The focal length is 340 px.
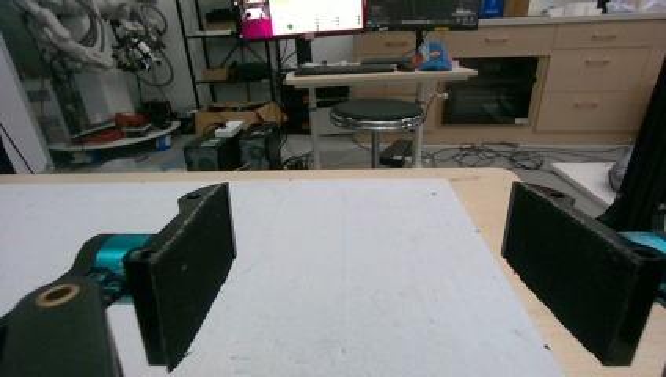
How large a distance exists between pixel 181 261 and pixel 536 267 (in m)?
0.09

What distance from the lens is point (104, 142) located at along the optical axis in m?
2.63

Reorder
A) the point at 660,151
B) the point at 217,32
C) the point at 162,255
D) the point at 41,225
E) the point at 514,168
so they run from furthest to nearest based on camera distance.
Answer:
the point at 217,32
the point at 514,168
the point at 660,151
the point at 41,225
the point at 162,255

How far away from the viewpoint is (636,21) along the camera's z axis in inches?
87.70

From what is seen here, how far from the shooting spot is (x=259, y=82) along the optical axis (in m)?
3.30

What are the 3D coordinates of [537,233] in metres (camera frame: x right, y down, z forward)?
(0.053, 0.012, 0.088)

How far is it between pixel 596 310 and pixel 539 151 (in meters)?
2.85

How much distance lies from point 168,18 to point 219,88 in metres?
0.76

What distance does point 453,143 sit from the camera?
271.3cm

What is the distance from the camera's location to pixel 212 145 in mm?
1596

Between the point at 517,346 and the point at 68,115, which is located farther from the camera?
the point at 68,115

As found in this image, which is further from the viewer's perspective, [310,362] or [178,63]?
[178,63]

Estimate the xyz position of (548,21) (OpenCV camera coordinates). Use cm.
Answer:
(145.8, -112.6, 228.5)

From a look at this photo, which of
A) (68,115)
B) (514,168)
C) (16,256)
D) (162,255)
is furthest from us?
(68,115)

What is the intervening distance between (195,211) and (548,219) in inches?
3.35

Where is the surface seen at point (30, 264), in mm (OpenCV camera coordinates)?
(-267, 68, 300)

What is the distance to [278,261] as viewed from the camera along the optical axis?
290 mm

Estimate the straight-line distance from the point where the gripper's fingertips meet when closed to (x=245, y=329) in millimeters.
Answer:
157

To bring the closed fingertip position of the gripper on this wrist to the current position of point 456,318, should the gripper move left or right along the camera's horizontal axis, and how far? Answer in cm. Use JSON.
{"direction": "right", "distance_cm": 7.3}

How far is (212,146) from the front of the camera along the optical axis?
157.8 cm

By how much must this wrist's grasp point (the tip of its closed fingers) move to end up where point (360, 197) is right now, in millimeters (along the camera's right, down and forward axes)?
(23, 4, 282)

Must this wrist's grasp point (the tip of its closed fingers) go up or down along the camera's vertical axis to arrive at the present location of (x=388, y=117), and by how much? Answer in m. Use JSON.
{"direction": "up", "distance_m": 0.234}

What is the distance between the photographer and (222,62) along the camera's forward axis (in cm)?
338.3

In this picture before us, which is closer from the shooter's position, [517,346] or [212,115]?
[517,346]

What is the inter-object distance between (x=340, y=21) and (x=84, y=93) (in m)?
2.25

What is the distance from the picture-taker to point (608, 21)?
2.25m

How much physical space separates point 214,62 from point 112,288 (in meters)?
3.74
